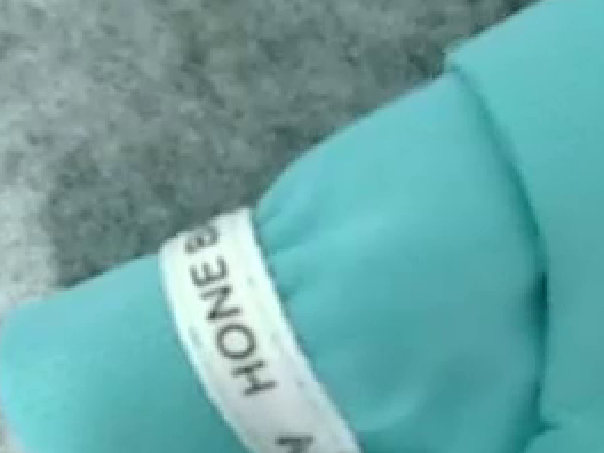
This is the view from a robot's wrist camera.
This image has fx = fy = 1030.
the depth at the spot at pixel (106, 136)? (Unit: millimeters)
Looks like 118 millimeters.
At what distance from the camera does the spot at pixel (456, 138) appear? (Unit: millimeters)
Estimated at 104 millimeters.
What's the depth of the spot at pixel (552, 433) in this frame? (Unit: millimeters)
The spot at pixel (552, 433) sits about 110 millimeters away.
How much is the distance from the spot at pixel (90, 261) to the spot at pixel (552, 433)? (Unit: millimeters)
Close to 56 millimeters.
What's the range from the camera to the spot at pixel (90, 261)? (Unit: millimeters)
122 millimeters.
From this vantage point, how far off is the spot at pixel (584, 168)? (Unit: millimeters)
Roughly 101 millimeters.
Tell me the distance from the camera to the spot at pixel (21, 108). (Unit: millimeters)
Approximately 118 millimeters.
